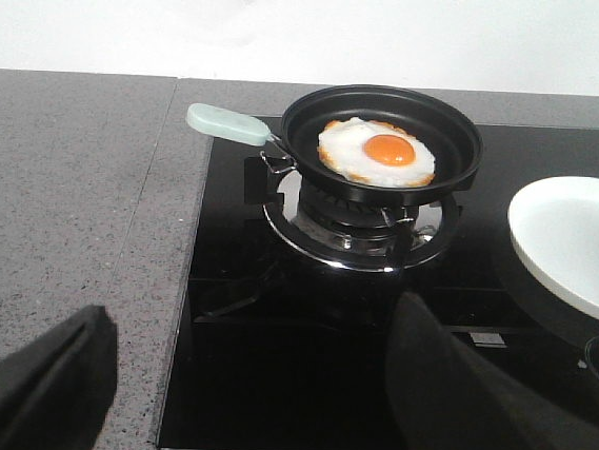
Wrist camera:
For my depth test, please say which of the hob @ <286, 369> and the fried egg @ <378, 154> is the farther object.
The fried egg is the farther one.
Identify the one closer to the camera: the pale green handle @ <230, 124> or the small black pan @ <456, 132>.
The pale green handle sits closer.
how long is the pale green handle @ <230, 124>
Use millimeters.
Around 69 millimeters, longest side.
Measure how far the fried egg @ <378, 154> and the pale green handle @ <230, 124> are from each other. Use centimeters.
Roughly 12.5 centimeters in a straight line.
